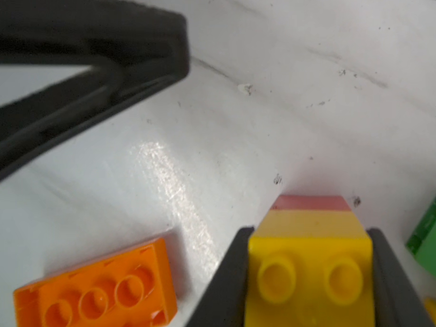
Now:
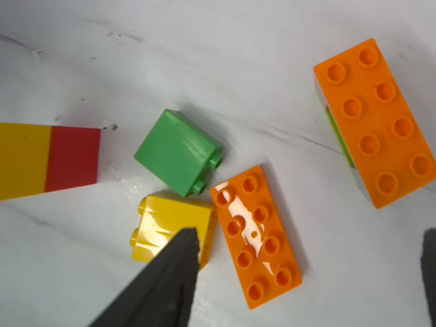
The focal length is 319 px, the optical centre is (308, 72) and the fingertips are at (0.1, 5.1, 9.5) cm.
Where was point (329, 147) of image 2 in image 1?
out of view
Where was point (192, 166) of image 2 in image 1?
out of view
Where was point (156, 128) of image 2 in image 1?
out of view
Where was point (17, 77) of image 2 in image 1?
[221, 120]
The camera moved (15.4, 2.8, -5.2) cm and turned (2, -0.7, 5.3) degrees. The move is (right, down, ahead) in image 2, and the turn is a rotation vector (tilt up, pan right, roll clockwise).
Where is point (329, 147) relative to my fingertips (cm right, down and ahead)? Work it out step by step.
Same point in image 1: out of view, so can't triangulate
Estimated depth ≈ 19.4 cm
Right of the camera ≈ 1.3 cm
Down from the camera ≈ 4.3 cm
From the fingertips = (right, down, depth) - fingertips = (1.3, 4.3, 19.4) - (0.1, 5.1, 9.5) = (1.2, -0.8, 9.9) cm
Between the fingers? no
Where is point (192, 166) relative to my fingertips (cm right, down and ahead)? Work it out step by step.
Same point in image 1: out of view, so can't triangulate
Estimated depth ≈ 18.0 cm
Right of the camera ≈ -6.5 cm
Down from the camera ≈ 5.0 cm
From the fingertips = (right, down, depth) - fingertips = (-6.5, 5.0, 18.0) - (0.1, 5.1, 9.5) = (-6.6, -0.1, 8.5) cm
Between the fingers? no
